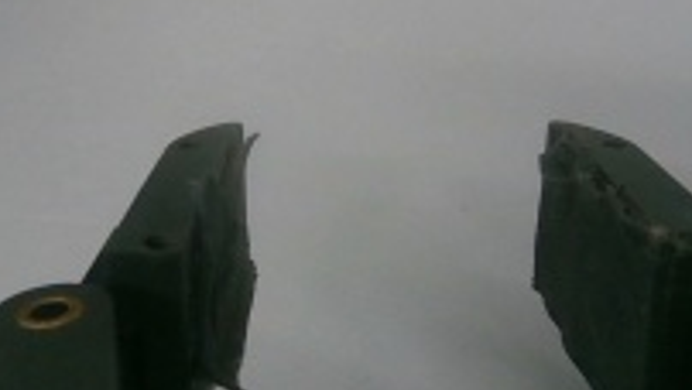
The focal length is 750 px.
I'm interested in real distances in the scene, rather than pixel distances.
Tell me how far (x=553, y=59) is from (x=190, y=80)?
8.3 centimetres

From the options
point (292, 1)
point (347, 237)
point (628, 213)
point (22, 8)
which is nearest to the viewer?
point (628, 213)

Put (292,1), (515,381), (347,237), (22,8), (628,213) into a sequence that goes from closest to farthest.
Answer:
(628,213)
(515,381)
(347,237)
(292,1)
(22,8)

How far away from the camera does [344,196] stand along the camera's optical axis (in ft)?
0.471

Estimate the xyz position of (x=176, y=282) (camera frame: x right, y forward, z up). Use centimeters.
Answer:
(-1.6, 7.2, -0.8)

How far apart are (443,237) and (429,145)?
0.81 inches

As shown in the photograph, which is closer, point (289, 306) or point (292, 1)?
point (289, 306)

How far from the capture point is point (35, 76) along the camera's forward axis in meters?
0.194

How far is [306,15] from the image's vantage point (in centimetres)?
17.7

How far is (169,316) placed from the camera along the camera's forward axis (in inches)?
2.84

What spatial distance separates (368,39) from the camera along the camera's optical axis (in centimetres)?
16.6

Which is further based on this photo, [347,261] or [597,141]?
[347,261]

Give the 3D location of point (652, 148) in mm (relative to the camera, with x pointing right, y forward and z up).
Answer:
(53, 130, 8)

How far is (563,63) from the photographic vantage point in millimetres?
146

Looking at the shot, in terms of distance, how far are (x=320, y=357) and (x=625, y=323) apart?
6.2 centimetres

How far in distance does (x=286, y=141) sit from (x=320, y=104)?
0.011 m

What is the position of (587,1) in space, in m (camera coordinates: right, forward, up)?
(0.050, 0.153, 0.040)

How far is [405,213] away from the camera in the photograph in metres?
0.138

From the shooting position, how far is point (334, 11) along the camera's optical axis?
0.174m

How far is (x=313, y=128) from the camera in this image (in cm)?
15.6

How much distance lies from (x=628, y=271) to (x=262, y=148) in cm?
9.5

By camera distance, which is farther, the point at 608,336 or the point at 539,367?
the point at 539,367
